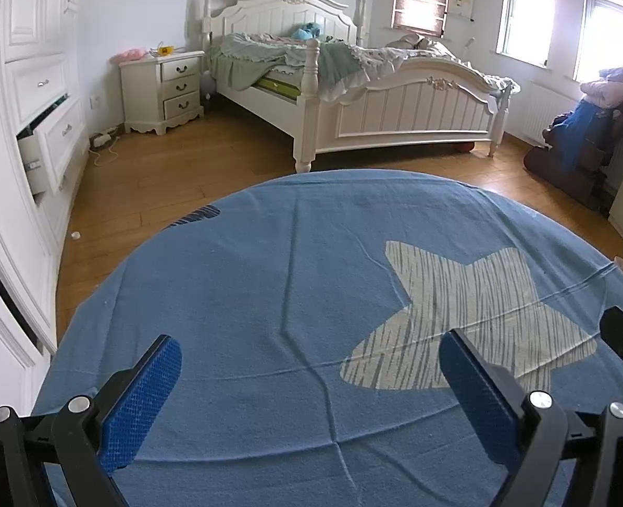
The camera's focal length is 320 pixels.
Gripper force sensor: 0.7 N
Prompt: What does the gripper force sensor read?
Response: 0.7 N

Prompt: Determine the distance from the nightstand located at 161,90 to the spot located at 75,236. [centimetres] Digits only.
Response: 138

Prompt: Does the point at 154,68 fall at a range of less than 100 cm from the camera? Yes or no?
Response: No.

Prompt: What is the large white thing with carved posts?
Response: A bed

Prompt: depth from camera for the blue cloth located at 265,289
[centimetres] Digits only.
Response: 23

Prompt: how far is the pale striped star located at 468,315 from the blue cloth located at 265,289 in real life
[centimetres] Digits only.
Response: 15

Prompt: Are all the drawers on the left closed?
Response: No, one of the drawers on the left is pulled open.

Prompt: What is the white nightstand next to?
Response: The bed

